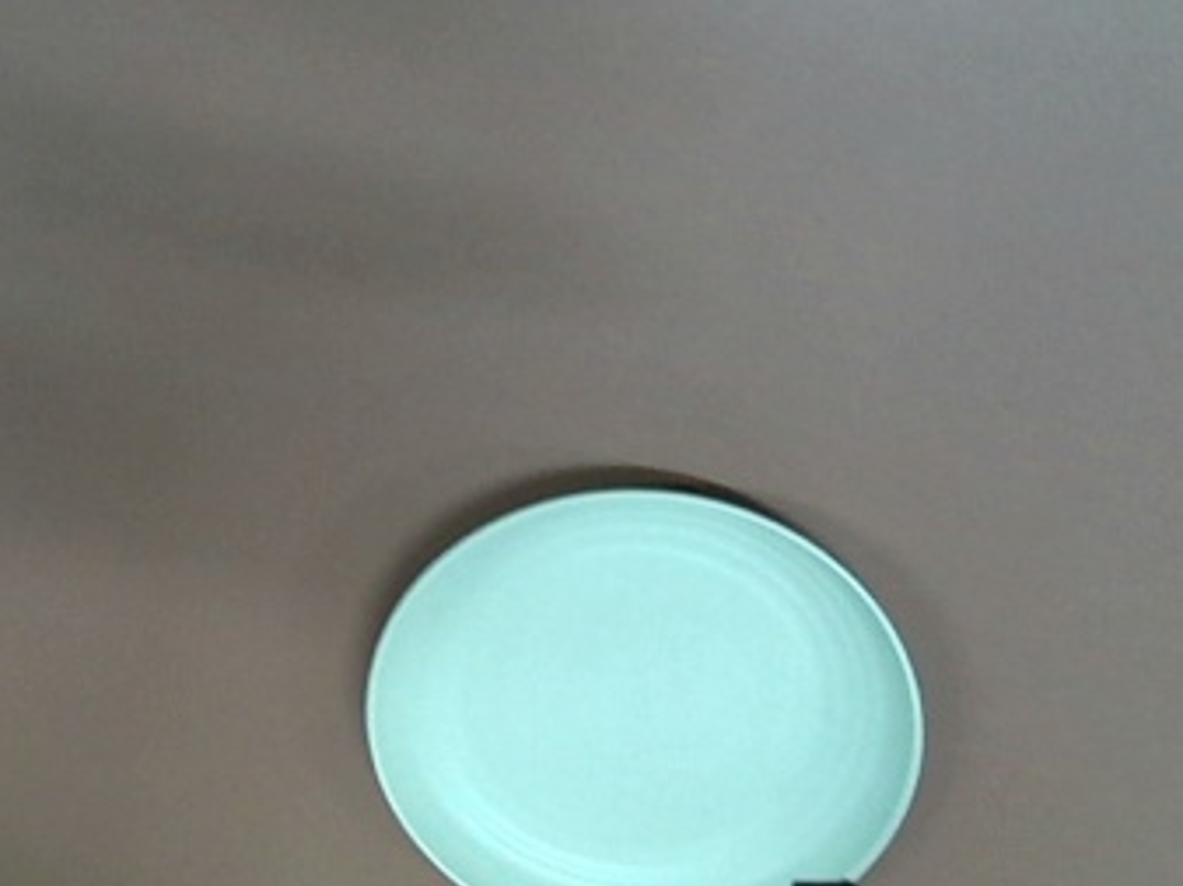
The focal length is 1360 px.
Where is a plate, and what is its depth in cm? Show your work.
Position in the image: (649, 716)
Opposite edges: (369, 721), (918, 721)
Size in pixels = 918 − 369 = 549 px
Actual size ≈ 22.3 cm
Depth = focal length × actual size / size in pixels = 1360 × 22.3 / 549 = 55.2 cm
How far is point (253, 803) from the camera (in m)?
0.623
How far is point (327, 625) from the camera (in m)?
0.579
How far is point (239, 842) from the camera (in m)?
0.634
